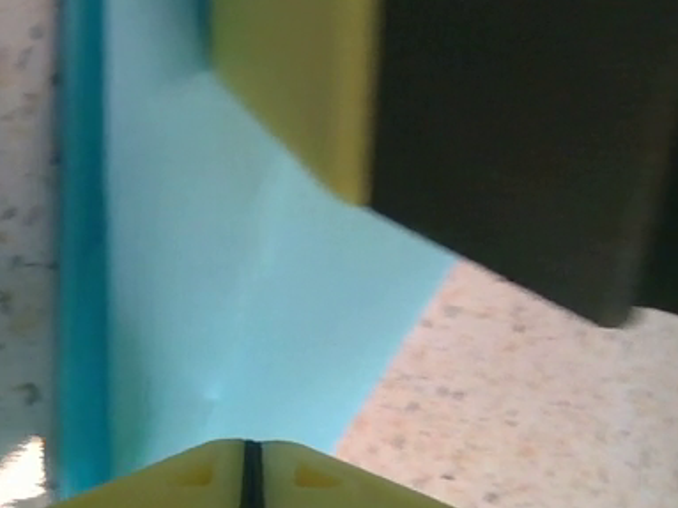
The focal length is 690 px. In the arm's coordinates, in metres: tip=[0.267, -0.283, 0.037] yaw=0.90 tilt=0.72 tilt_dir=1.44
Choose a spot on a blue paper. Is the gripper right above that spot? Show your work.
Blue paper: pixel (241, 301)
Going straight down, the gripper lands at: (156, 408)
Error right in the image ≈ 0.017 m
Error up in the image ≈ 0.016 m
Image right, in the arm's axes = (cos(yaw), sin(yaw)) = (cos(0.90), sin(0.90)) = (0.622, 0.783)
Image up, in the arm's axes = (-sin(yaw), cos(yaw)) = (-0.783, 0.622)
Move = error right · image right + error up · image up = 0.017 · (0.622, 0.783) + 0.016 · (-0.783, 0.622) = (-0.002, 0.023) m
New position = tip + move = (0.267, -0.283) + (-0.002, 0.023) = (0.265, -0.260) m
Length of the move = √((-0.002)² + 0.023²) = 0.023 m
Lined up (within 0.02 m)? 0.023 ≥ 0.02, so no
